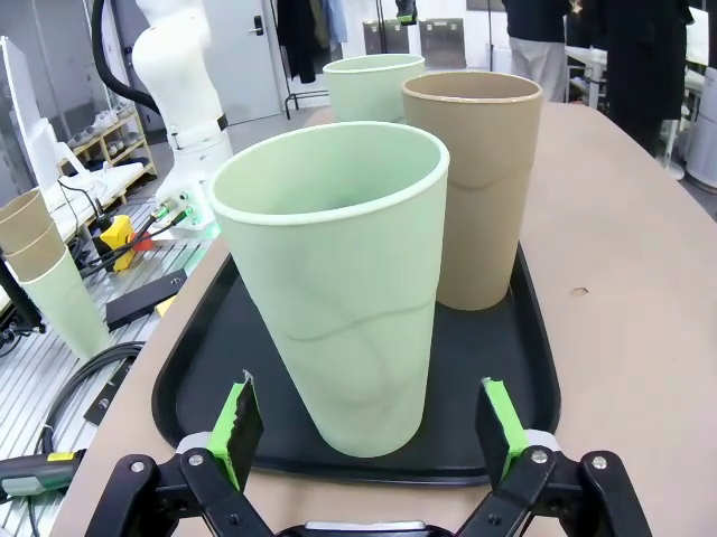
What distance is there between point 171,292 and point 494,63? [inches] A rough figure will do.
About 149 inches, straight-line.
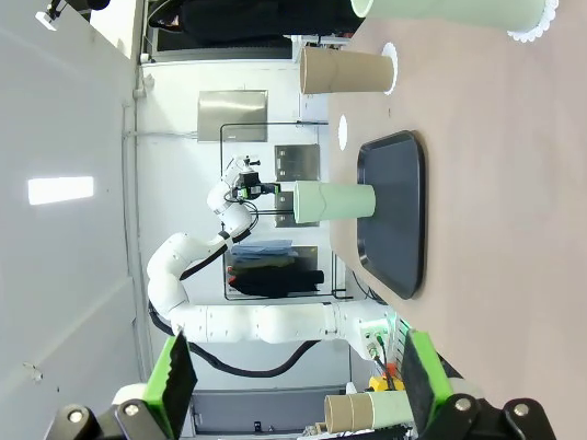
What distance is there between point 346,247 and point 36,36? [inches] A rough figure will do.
About 95 inches, straight-line.
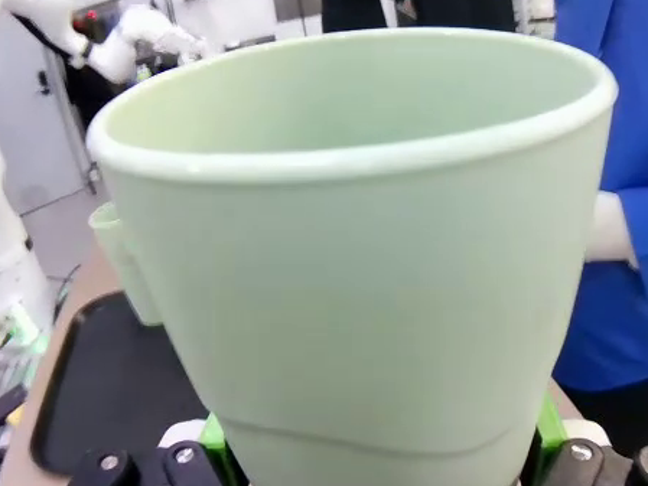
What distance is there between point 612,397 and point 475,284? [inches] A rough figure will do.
About 27 inches, straight-line.
